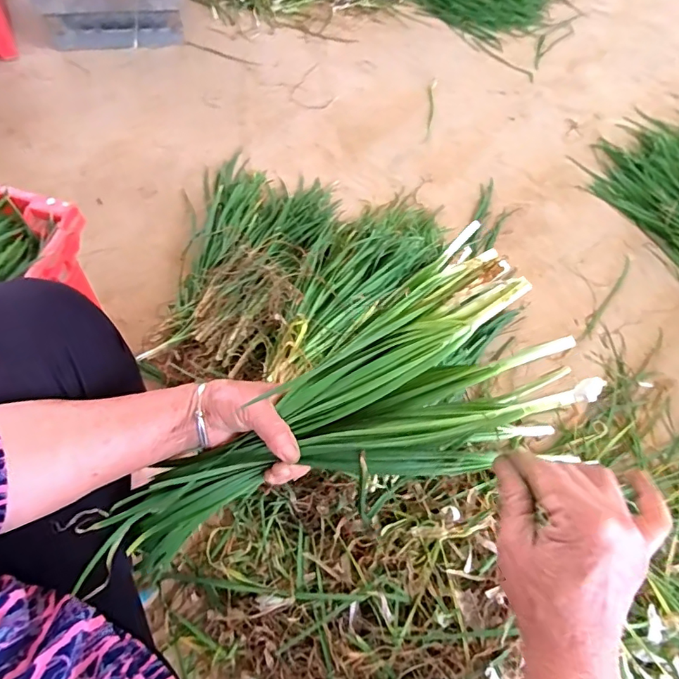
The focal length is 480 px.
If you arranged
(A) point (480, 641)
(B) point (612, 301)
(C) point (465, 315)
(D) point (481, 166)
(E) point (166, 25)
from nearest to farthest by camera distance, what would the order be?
(C) point (465, 315) → (A) point (480, 641) → (B) point (612, 301) → (D) point (481, 166) → (E) point (166, 25)

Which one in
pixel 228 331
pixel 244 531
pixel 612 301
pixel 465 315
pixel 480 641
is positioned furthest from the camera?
pixel 612 301

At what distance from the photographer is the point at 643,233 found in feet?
4.02

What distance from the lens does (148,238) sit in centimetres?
111.6

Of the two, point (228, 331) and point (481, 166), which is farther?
point (481, 166)

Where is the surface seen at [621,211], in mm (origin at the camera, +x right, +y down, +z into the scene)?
(742, -337, 1267)

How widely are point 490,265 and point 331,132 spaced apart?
1.12m

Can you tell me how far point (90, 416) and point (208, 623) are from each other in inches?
18.94

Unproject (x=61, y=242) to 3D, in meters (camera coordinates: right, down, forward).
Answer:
(-0.395, -0.137, 0.685)

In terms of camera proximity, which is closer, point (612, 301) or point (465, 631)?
point (465, 631)

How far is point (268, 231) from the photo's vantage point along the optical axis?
108.6cm

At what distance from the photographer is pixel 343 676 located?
0.65 m

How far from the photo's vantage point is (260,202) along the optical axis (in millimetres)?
1176

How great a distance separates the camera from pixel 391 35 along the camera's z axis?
1.65 metres

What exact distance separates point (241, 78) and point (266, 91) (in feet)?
0.30

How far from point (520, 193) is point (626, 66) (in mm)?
854

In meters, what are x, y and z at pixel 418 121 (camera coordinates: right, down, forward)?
(0.229, -0.631, 1.397)

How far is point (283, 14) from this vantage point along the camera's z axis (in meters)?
1.69

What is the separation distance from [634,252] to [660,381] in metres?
0.36

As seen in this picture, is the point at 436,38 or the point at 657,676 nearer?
the point at 657,676

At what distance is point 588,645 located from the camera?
0.25m

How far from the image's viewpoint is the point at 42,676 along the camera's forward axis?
251mm

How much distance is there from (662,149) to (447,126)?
2.021 ft
